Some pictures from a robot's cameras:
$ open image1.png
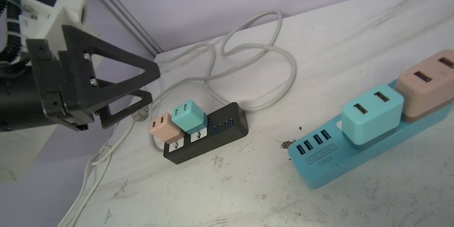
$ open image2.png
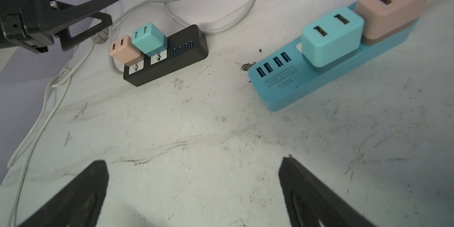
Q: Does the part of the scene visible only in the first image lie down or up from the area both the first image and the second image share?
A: up
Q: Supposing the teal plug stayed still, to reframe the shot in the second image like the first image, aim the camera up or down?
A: up
